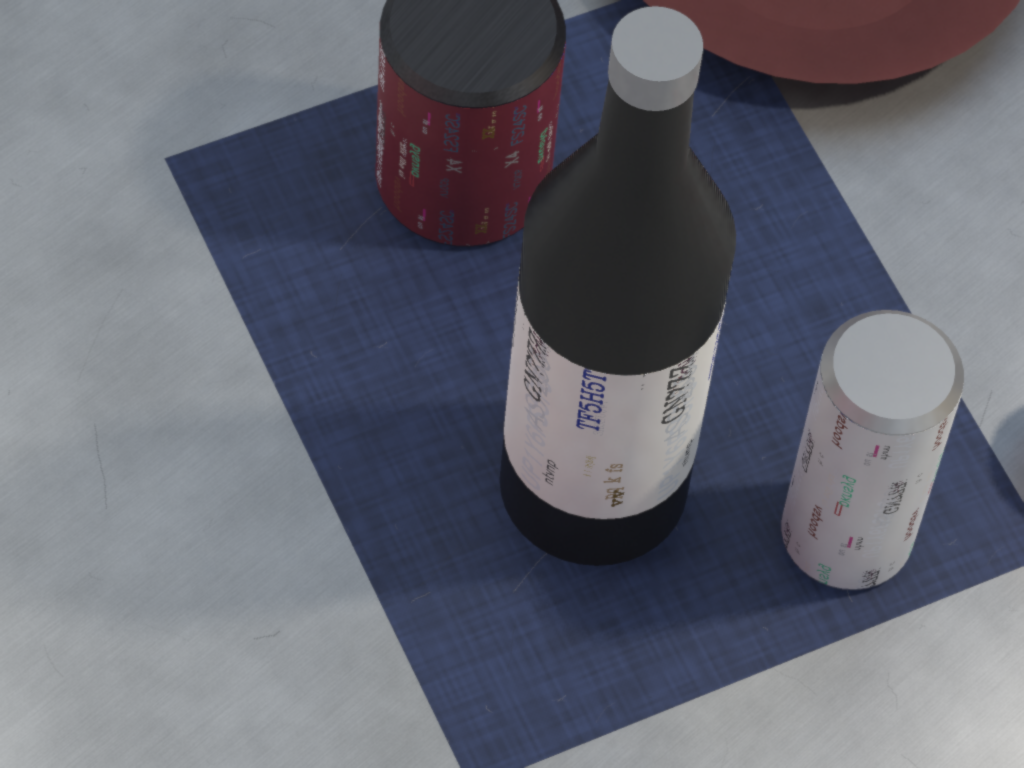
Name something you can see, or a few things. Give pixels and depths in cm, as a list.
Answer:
- bottle (618, 313): 122.6 cm

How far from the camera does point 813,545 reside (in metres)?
1.37

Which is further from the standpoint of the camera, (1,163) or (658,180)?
(1,163)

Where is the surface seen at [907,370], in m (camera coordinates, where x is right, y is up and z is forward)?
(0.145, 0.005, 1.286)

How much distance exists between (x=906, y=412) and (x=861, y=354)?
0.094ft

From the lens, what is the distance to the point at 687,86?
45.31 inches

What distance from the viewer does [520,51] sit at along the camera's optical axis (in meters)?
1.38

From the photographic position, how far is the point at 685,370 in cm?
127.2

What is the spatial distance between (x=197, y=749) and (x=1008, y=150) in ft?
1.44

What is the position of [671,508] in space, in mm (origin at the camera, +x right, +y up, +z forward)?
(63, -49, 1375)

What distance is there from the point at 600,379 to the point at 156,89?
0.32m

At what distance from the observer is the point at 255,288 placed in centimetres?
144.6

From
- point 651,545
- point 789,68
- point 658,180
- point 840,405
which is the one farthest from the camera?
point 789,68

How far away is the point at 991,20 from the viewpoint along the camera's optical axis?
1.50 meters

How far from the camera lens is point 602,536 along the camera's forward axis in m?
1.37

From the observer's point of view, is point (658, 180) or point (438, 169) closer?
point (658, 180)

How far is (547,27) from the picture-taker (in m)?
1.39
